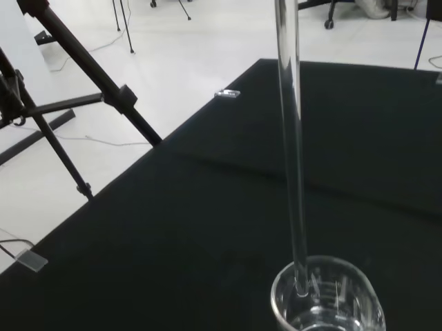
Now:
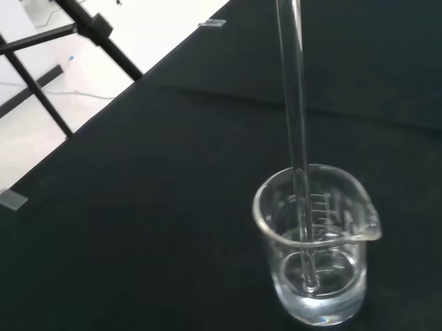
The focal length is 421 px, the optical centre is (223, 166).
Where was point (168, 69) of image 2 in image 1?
[185, 137]
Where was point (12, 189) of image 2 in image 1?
[33, 251]
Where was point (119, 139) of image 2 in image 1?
[137, 204]
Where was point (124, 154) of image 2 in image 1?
[142, 219]
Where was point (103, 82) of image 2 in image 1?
[114, 129]
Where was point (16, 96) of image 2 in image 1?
[27, 137]
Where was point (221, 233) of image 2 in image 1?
[233, 307]
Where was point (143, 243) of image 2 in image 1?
[158, 313]
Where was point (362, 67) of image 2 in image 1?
[367, 147]
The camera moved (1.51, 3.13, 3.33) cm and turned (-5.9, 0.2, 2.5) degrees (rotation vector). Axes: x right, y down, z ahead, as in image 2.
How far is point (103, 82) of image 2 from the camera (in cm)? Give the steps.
Match in image 1: (114, 129)
Lens distortion: small
Without the rotation = (114, 129) rotated by (5.9, -0.2, -2.5) degrees = (108, 90)
Parallax in y = 90 - 82 = 8 px, too small to triangulate
Estimated depth ≈ 212.9 cm
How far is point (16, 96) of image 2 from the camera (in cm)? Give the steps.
Match in image 1: (27, 137)
Lens distortion: small
Without the rotation = (27, 137) rotated by (5.9, -0.2, -2.5) degrees = (21, 102)
Parallax in y = 102 - 96 = 6 px, too small to triangulate
Estimated depth ≈ 217.0 cm
